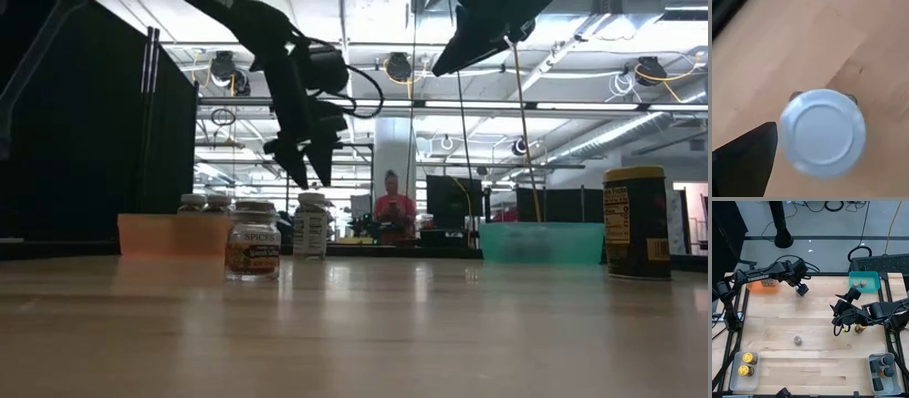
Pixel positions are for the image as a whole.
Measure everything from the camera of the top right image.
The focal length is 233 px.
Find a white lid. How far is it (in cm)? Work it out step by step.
Location: (821, 132)
Edges: (822, 89), (822, 176)
Size in pixels = 176 - 89 = 87 px
Real size ~ 4.3 cm
Depth = focal length * real size / size in pixels = 233 * 4.3 / 87 = 11.5 cm
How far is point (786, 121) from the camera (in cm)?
11.6
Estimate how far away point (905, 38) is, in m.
0.220
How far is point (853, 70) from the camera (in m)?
0.221
